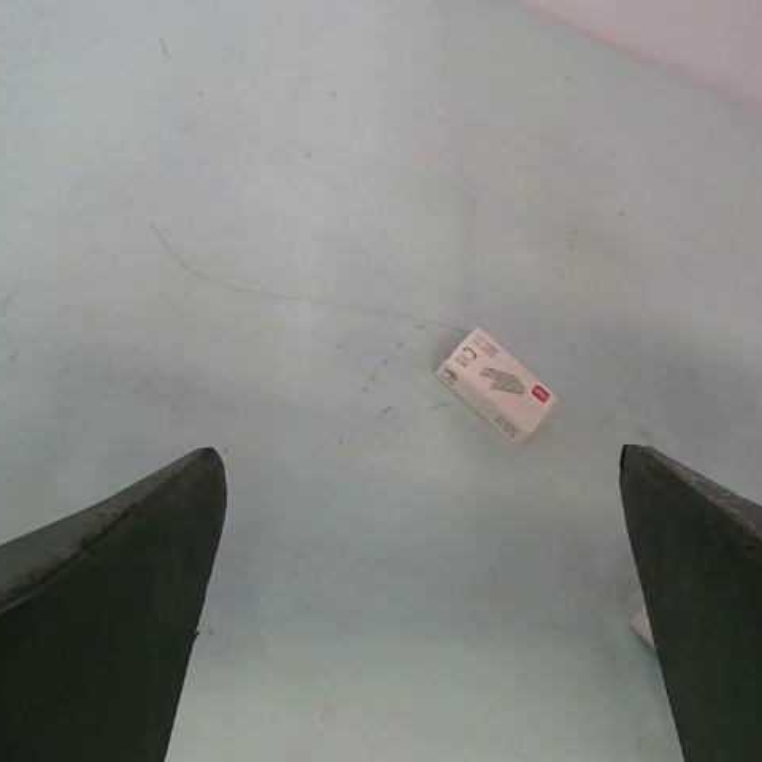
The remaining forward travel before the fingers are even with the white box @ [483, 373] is 5.2 inches.
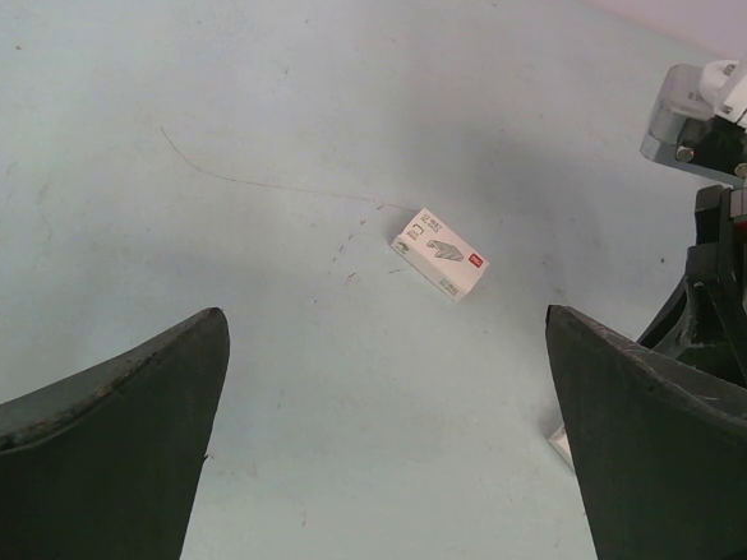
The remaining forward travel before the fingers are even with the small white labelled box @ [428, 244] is 5.3 inches.
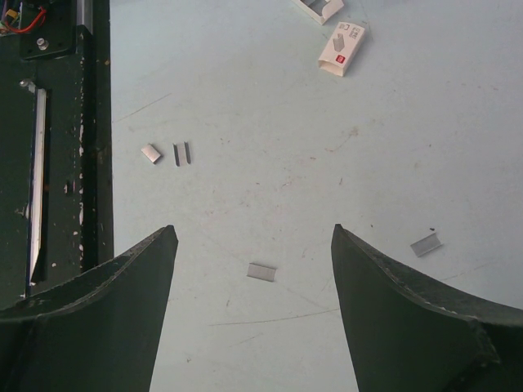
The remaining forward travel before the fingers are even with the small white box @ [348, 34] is 11.5 inches.
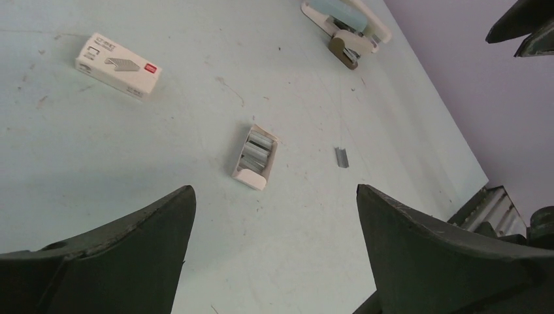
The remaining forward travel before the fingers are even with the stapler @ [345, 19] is 14.9 inches.
